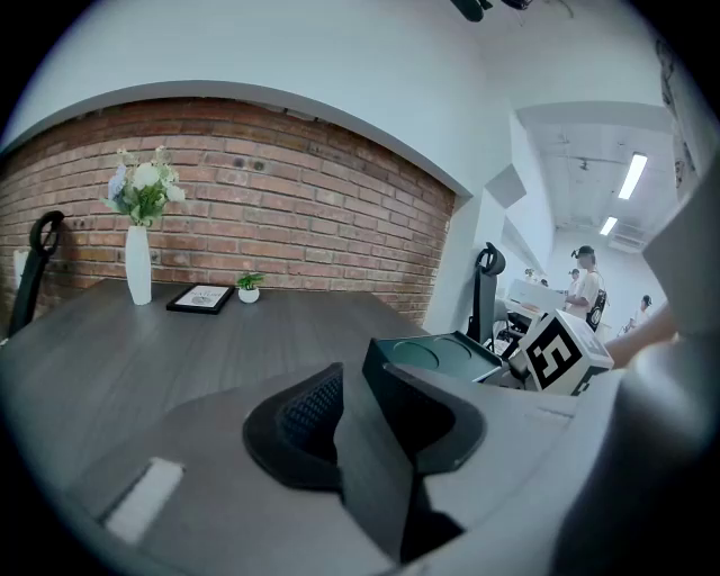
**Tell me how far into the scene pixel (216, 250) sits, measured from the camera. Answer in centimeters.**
47.4

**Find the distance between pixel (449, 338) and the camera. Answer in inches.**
14.0

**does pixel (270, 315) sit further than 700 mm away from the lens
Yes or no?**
No.

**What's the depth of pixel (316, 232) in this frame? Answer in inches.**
24.8

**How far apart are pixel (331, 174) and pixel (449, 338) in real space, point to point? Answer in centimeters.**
67.0

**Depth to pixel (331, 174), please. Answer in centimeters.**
58.1

